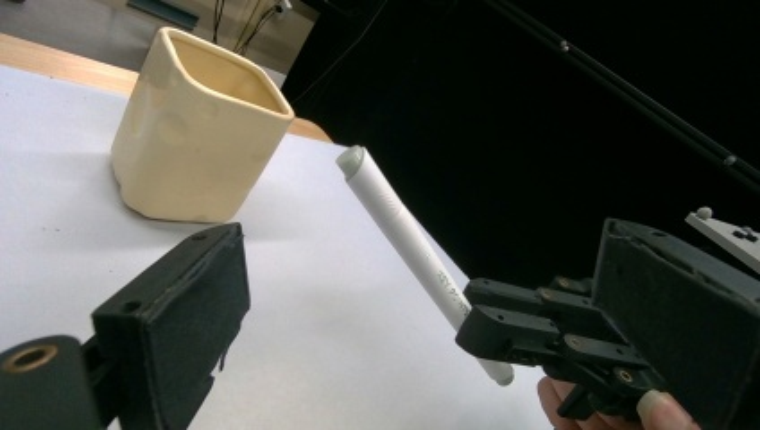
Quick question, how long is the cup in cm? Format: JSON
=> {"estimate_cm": 13.3}
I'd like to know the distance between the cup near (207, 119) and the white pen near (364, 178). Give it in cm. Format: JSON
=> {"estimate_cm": 13.9}
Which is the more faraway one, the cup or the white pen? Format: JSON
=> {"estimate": "cup"}
